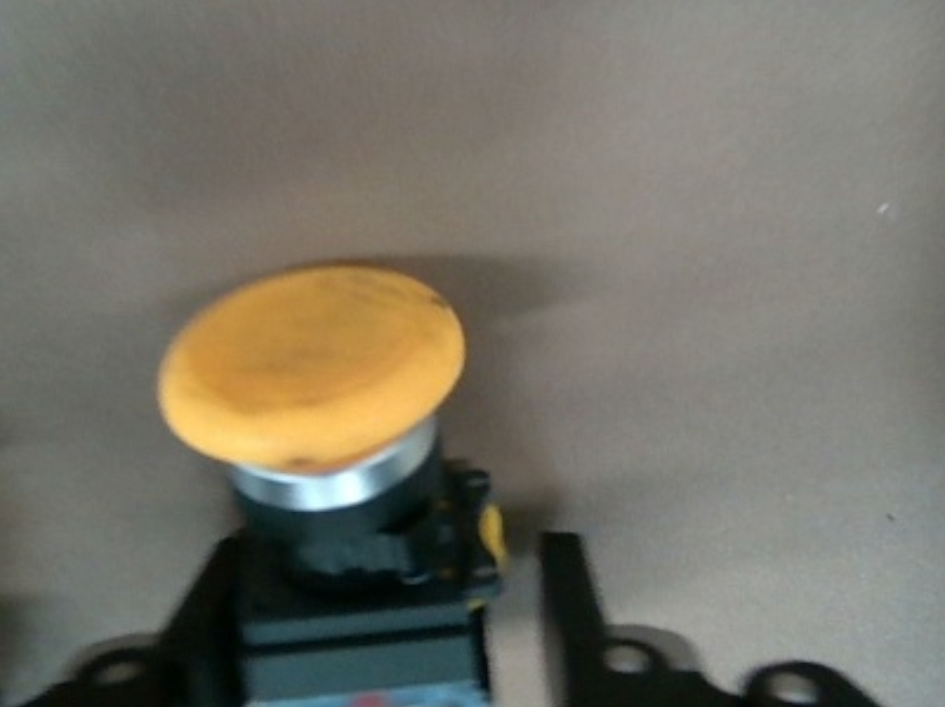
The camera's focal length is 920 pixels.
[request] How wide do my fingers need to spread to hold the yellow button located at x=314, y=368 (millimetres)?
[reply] 38
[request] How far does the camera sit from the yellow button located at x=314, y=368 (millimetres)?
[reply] 113
